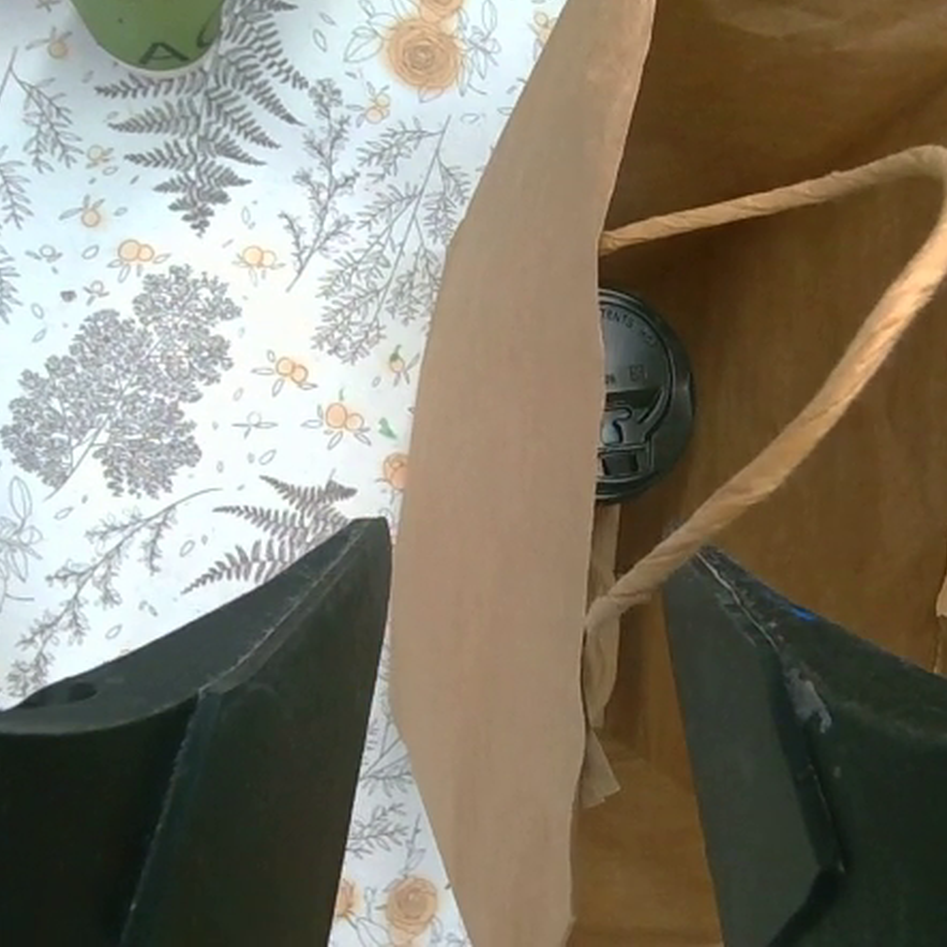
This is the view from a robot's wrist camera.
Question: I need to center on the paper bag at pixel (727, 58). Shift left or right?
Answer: Right

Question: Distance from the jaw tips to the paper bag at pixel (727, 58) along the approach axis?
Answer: 16.8 cm

